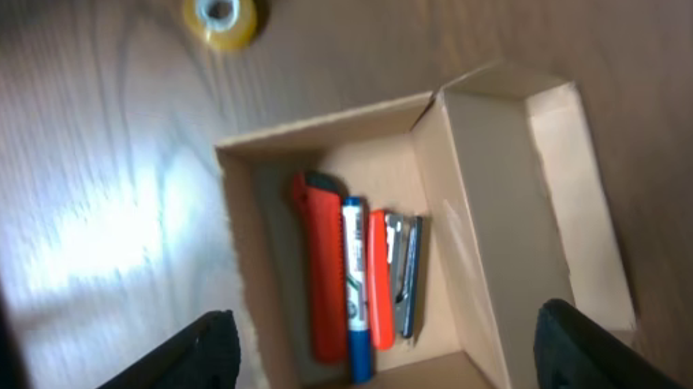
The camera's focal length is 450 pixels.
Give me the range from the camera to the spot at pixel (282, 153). Roughly 32.8 centimetres from the viewpoint.
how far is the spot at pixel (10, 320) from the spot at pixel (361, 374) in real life About 27.2 centimetres.
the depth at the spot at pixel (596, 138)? Somewhere near 35.4 centimetres.
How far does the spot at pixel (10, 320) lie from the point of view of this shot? The spot at pixel (10, 320) sits about 35.9 centimetres away.
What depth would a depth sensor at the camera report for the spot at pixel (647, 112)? It's 35.3 centimetres away.
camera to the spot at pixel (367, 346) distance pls Its depth is about 34.0 centimetres.
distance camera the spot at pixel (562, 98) Estimated at 34.9 centimetres.
